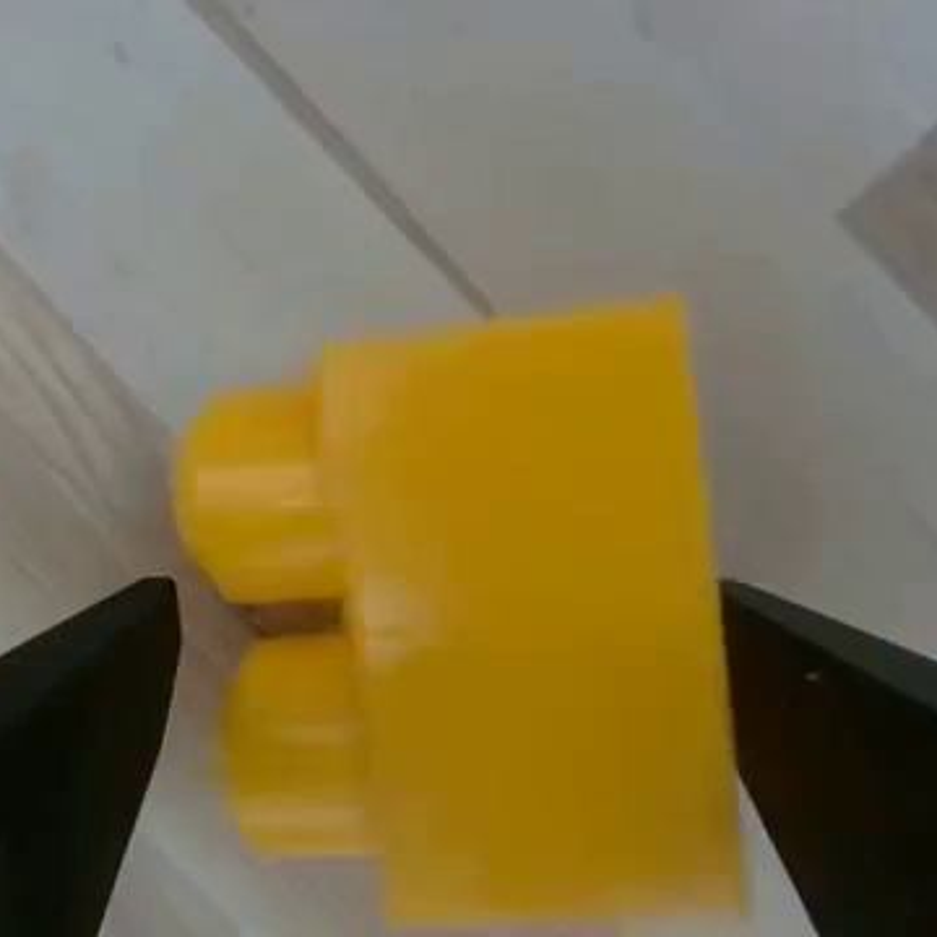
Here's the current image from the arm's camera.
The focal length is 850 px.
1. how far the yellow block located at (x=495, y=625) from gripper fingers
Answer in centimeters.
2.2 cm
